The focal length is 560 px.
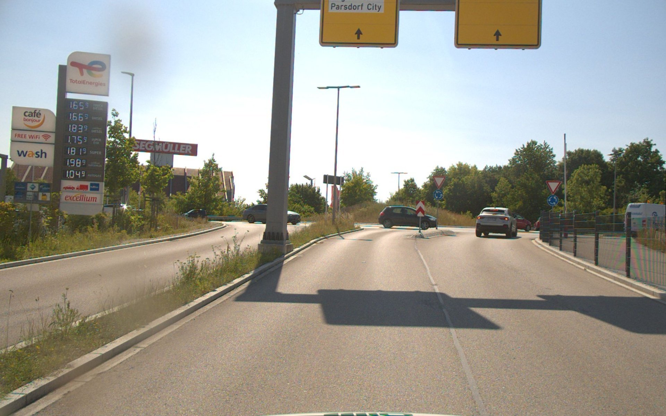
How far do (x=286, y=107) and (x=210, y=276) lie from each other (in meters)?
7.12

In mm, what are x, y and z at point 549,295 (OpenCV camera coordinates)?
(3703, 1523, 9838)

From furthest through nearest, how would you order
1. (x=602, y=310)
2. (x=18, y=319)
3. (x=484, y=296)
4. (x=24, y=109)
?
(x=24, y=109), (x=484, y=296), (x=602, y=310), (x=18, y=319)

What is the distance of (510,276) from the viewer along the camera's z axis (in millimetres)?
12286

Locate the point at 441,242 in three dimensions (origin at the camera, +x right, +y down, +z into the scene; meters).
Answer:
(4.26, 1.50, 23.28)

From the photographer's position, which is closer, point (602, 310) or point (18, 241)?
point (602, 310)

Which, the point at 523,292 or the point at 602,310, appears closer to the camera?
the point at 602,310

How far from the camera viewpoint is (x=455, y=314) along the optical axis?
7895mm

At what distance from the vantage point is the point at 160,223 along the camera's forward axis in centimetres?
2719

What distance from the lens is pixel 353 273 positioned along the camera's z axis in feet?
41.2

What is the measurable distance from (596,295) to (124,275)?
8.90 metres

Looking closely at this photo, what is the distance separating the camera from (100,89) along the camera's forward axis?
1931cm

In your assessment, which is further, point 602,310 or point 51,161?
point 51,161

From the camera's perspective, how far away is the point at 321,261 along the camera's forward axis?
14832 millimetres

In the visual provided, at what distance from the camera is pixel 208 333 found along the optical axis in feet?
22.1

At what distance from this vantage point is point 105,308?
315 inches

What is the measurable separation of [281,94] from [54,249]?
7.35m

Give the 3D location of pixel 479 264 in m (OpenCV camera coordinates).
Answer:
(3.71, 1.50, 14.72)

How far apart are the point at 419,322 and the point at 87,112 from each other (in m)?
15.9

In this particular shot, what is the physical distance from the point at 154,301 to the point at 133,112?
72.1 ft

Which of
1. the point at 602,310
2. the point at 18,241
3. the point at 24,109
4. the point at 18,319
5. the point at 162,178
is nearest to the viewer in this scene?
the point at 18,319

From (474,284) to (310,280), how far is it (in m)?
3.25

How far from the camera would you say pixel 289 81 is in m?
16.7
